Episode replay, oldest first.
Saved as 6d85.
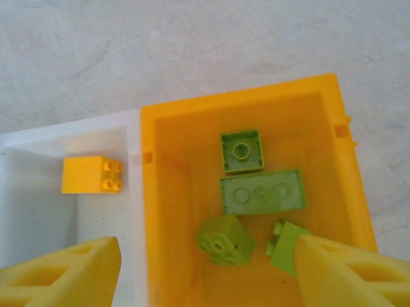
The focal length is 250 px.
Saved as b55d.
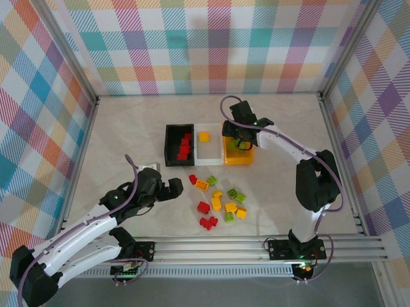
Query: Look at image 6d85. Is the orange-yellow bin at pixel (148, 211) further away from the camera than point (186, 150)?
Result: Nope
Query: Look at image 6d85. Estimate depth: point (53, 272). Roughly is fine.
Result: Estimated at 0.07 m.
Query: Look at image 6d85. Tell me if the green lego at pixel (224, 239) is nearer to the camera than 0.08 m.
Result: Nope
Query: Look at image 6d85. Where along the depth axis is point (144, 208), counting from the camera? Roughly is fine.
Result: The camera is 0.15 m from point (144, 208).
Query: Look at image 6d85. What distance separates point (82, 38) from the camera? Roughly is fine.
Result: Roughly 0.29 m from the viewpoint.
